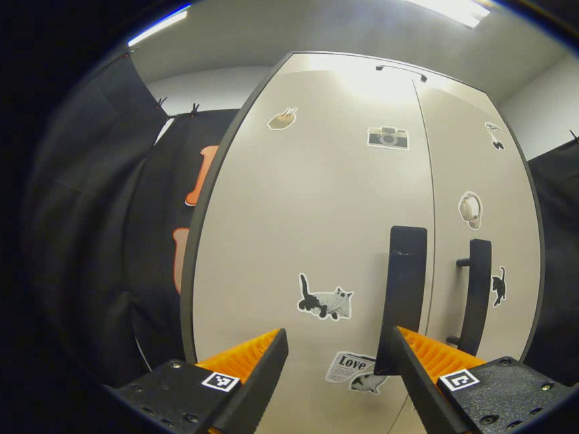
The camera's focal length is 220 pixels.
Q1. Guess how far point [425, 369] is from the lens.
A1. 2.5 inches.

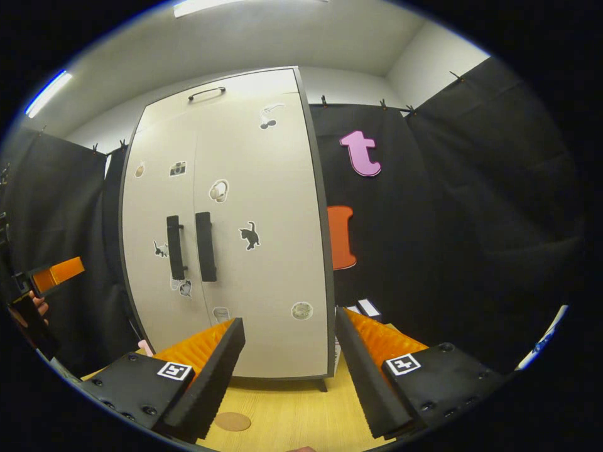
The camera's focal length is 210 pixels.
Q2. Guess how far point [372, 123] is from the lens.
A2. 39.0 inches.

